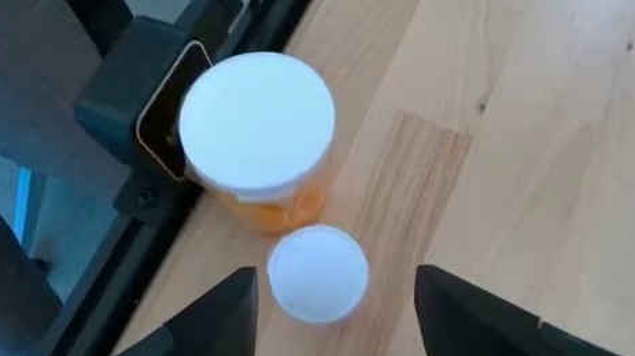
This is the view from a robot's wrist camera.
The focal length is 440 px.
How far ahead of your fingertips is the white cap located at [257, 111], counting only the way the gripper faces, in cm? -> 3.6 cm
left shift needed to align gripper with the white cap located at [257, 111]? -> yes
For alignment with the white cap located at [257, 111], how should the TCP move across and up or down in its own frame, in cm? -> 2.4 cm left; 3.7 cm up
